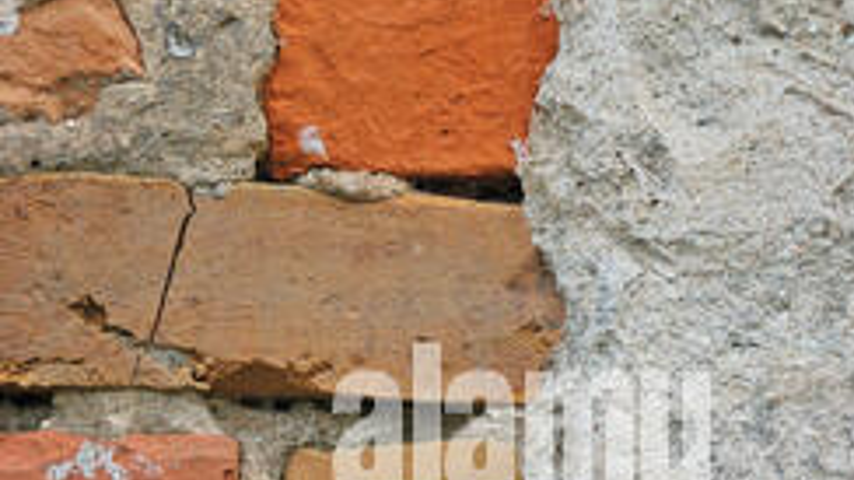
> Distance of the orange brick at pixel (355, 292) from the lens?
76.6 cm
